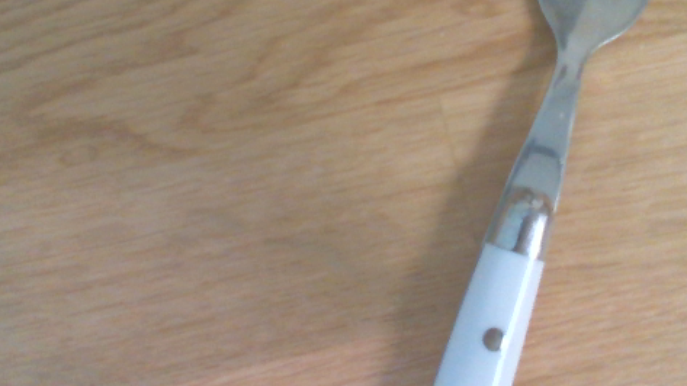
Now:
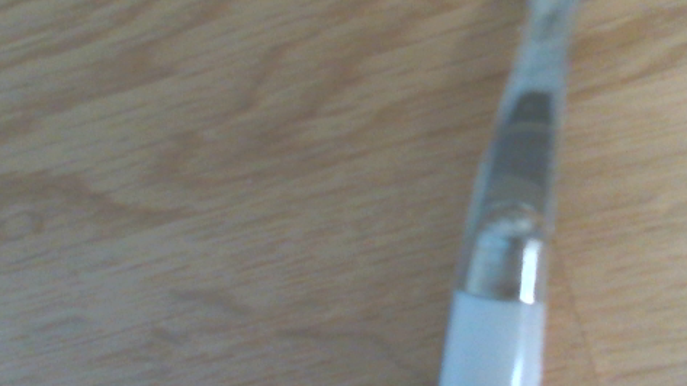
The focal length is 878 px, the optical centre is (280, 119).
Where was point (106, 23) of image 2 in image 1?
[155, 14]
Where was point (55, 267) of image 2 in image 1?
[104, 186]
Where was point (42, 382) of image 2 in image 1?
[88, 270]
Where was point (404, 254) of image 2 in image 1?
[355, 187]
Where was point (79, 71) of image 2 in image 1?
[132, 47]
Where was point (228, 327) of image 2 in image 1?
[227, 234]
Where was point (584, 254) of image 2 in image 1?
[479, 192]
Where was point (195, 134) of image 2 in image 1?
[212, 95]
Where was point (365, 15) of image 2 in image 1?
[337, 19]
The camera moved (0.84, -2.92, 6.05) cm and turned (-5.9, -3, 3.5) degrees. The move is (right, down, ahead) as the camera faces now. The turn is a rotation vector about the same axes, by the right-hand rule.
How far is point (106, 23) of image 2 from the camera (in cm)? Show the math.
In image 1: (155, 14)
Lens distortion: small
With the camera's turn undone = (155, 14) rotated by (5.9, 3, -3.5) degrees = (191, -72)
Parallax in y = -72 − 23 = -95 px
Pixels from centre = -72 − 119 = -191 px
Depth = (focal length × move down − pixels from centre × move ahead) ÷ parallax = (878 × (-2.92) − (-191) × 6.05) ÷ (-95) = (-2563.76 − (-1155.55)) ÷ (-95) = -1408.21 ÷ (-95) = 14.8 cm
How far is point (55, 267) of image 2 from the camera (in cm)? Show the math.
In image 1: (104, 186)
Lens distortion: small
With the camera's turn undone = (104, 186) rotated by (5.9, 3, -3.5) degrees = (153, 104)
Parallax in y = 104 − 267 = -163 px
Pixels from centre = 104 − 119 = -15 px
Depth = (focal length × move down − pixels from centre × move ahead) ÷ parallax = (878 × (-2.92) − (-15) × 6.05) ÷ (-163) = (-2563.76 − (-90.75)) ÷ (-163) = -2473.01 ÷ (-163) = 15.2 cm
